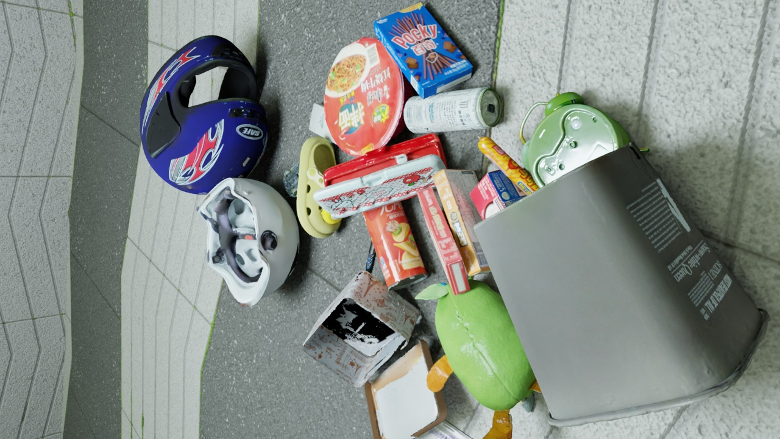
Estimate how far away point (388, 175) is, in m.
0.80
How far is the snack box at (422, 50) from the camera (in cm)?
84.1
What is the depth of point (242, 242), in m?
1.08
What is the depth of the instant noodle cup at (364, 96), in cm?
93.6
